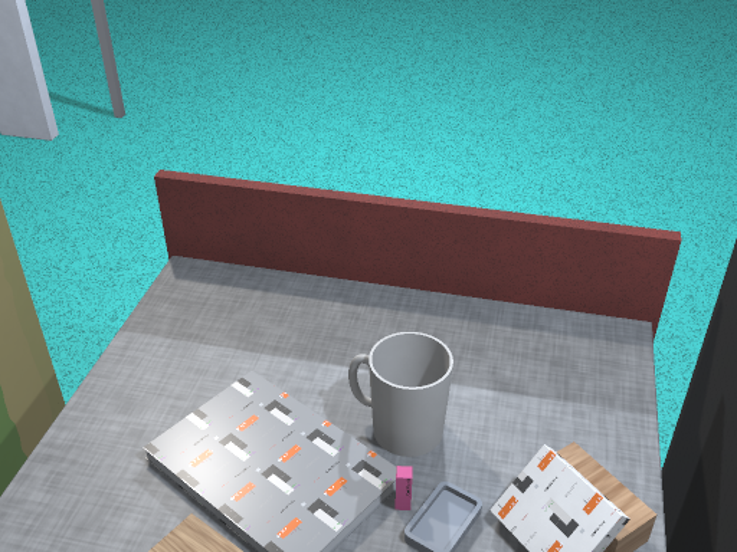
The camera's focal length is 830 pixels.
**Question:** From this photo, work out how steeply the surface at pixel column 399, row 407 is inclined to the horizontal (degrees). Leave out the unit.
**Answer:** 87

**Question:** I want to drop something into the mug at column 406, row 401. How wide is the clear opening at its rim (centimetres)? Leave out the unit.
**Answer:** 8

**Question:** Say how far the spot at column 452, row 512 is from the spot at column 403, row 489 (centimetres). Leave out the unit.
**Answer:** 6

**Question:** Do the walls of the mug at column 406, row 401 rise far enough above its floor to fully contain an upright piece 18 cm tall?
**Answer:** No

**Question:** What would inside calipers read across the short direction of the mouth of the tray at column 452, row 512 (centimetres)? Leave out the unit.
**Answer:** 4

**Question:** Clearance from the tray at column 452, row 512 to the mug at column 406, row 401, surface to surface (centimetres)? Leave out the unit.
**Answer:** 5

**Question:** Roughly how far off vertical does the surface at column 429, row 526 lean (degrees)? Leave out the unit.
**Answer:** 90

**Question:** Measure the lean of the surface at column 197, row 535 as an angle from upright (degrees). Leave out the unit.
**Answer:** 90

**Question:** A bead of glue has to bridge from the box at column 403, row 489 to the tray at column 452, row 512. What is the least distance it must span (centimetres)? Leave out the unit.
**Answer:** 1

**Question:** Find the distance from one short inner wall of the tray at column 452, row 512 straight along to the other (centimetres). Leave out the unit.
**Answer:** 7

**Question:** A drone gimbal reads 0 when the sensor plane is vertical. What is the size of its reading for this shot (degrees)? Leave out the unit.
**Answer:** 37

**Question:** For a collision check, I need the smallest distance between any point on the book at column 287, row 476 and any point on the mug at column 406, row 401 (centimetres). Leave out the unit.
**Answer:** 2

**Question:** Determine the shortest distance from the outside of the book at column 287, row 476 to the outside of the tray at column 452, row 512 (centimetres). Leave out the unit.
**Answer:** 4

